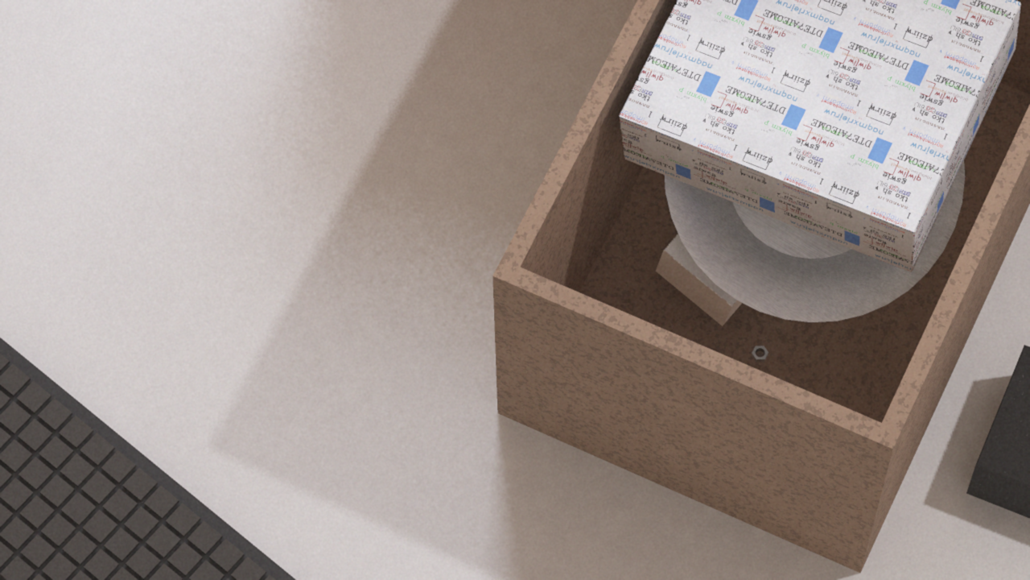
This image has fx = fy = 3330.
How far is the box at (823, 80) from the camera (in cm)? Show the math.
Physical size ≈ 20.2 cm
Edge pixels: (668, 19), (972, 140)
Apparent size = √((972 - 668)² + (140 - 19)²) = 327 px
Distance = focal length · physical size / apparent size = 3330 · 20.2 / 327 = 205.7 cm
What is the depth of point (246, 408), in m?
2.198
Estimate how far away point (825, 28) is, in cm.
205.6
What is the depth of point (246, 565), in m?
2.136
